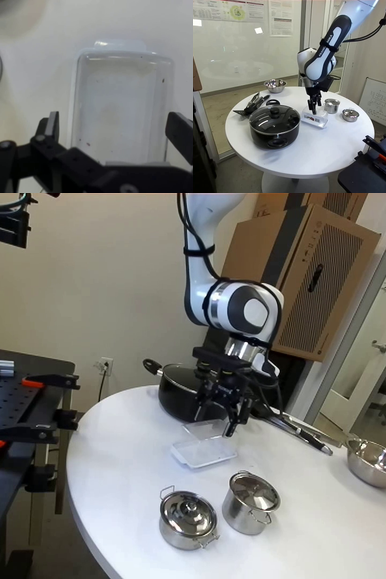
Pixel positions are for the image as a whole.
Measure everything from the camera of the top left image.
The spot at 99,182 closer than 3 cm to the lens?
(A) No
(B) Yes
A
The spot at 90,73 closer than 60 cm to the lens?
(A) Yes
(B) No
A
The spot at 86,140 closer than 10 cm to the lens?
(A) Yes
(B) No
B
